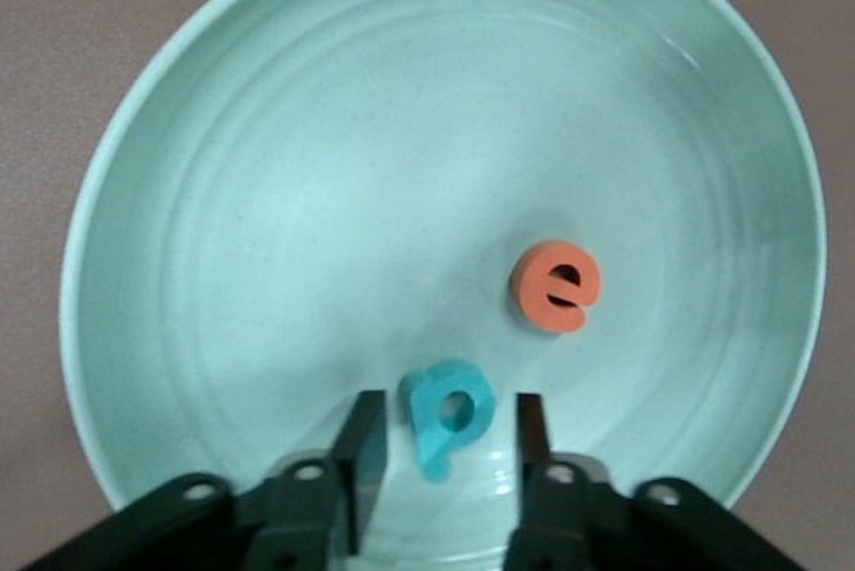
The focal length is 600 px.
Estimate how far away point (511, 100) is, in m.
0.164
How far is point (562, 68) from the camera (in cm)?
16.5
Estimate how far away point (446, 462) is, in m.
0.171
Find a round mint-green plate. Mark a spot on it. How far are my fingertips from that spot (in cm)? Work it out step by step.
Where the fingertips would meet: pixel (453, 428), depth: about 16.4 cm
Round mint-green plate: pixel (228, 210), depth: about 14.8 cm
Forward = object depth - fingertip depth = 14.8 - 16.4 = -1.6 cm
Right of the fingertips: about -5.5 cm
Down from the fingertips: about -6.0 cm
Straight-line distance = sqrt(forward^2 + right^2 + down^2) = sqrt((-1.6)^2 + (-5.5)^2 + (-6.0)^2) = 8.3 cm
